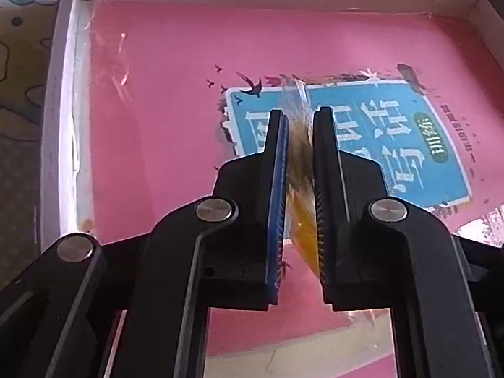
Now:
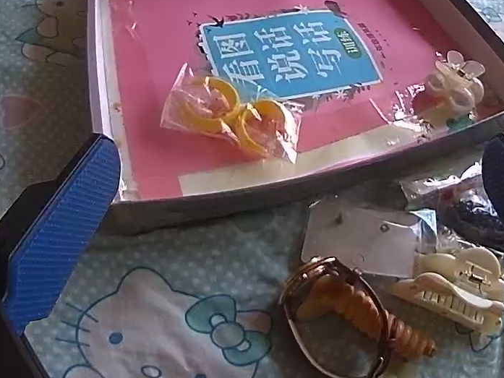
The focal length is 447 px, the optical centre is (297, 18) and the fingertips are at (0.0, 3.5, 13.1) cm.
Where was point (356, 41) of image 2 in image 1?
[441, 135]
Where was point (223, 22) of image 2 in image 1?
[260, 88]
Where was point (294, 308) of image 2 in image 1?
out of view
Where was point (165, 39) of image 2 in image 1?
[169, 107]
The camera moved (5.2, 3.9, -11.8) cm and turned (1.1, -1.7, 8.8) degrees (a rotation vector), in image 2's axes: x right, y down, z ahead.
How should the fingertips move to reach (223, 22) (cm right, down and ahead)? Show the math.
Same point in image 1: (260, 88)
Lens distortion: small
Corrected for the turn = (260, 88) rotated by (-1.1, 1.7, -8.8) degrees = (285, 100)
Disparity in y = 100 - 22 = 78 px
Pixels from centre = 100 - 18 = 82 px
Depth = (focal length * move down - pixels from centre * move ahead) / disparity = (447 * 3.9 - 82 * (-11.8)) / 78 = (1743.3 - (-967.6)) / 78 = 2710.9 / 78 = 34.8 cm
Right of the camera = (x - centre x) * depth / focal length = (223 - 297) * 34.8 / 447 = -5.8 cm
Down from the camera = (y - centre y) * depth / focal length = (22 - 18) * 34.8 / 447 = 0.3 cm
From the fingertips = (right, down, depth) - fingertips = (-5.8, 0.3, 34.8) - (0.0, 3.5, 13.1) = (-5.8, -3.2, 21.7) cm
Between the fingers? no
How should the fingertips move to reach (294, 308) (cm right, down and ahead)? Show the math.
Same point in image 1: out of view, so can't triangulate
Estimated depth ≈ 19.3 cm
Right of the camera ≈ -0.2 cm
Down from the camera ≈ 14.8 cm
From the fingertips = (right, down, depth) - fingertips = (-0.2, 14.8, 19.3) - (0.0, 3.5, 13.1) = (-0.2, 11.3, 6.2) cm
Between the fingers? no
